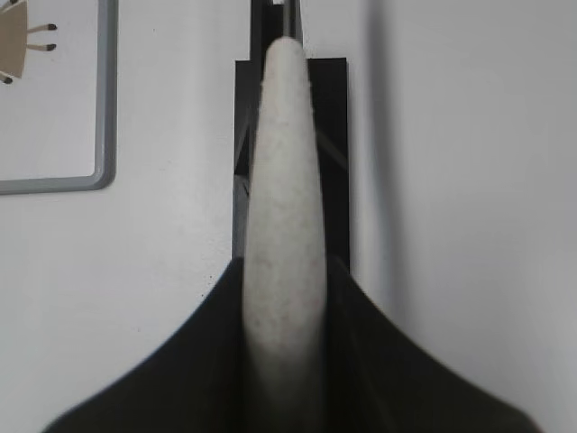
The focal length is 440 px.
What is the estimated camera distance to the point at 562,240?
0.28 m

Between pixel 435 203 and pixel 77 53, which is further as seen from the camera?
pixel 77 53

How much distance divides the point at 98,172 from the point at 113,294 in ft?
0.27

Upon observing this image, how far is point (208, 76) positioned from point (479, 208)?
20.6 cm

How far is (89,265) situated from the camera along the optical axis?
1.001ft

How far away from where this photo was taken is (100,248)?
1.005ft

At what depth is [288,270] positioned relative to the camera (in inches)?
3.61

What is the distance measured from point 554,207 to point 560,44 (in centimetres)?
11.1

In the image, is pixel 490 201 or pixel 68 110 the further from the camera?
pixel 68 110

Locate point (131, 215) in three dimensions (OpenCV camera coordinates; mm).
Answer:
(-110, 11, 308)

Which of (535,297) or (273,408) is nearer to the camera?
(273,408)

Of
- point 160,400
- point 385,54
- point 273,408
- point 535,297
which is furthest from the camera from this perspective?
point 385,54

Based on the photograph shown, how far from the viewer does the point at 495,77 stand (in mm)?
300

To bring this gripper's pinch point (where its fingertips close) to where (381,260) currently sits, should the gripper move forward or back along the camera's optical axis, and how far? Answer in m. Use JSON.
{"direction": "forward", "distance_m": 0.170}

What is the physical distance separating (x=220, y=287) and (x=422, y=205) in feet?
0.72

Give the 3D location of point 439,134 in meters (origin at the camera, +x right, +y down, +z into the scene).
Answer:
(0.100, -0.044, 0.298)

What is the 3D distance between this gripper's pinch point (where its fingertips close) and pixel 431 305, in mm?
193

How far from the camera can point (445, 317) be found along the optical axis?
0.931ft

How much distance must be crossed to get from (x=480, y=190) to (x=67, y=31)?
0.31 m

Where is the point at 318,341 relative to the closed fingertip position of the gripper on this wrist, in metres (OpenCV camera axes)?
(0.007, 0.004, -0.030)

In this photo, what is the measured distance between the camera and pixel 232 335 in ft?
0.27

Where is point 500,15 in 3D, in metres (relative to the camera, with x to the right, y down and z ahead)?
(0.144, -0.126, 0.305)

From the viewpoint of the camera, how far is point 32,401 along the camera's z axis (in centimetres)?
29.6

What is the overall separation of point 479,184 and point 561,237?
6.0cm

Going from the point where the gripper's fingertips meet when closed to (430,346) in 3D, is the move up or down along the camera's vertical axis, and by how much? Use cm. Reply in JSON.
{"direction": "down", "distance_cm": 6.8}

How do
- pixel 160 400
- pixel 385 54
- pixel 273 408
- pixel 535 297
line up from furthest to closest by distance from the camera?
pixel 385 54 > pixel 535 297 > pixel 273 408 > pixel 160 400

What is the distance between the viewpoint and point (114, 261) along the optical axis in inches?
11.99
